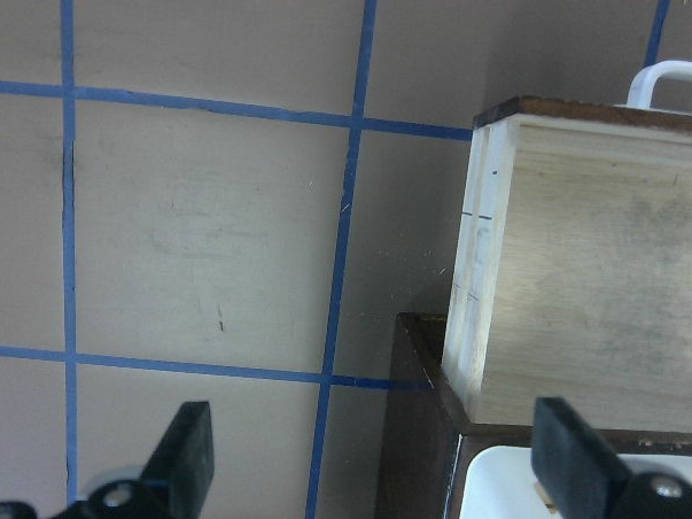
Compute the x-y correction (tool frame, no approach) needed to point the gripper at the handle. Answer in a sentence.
Getting the TCP in line with the handle takes 16.5 cm right and 11.3 cm up.
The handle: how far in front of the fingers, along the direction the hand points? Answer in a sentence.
The forward distance from the fingertips along the gripper's pointing direction to the handle is 18.2 cm.
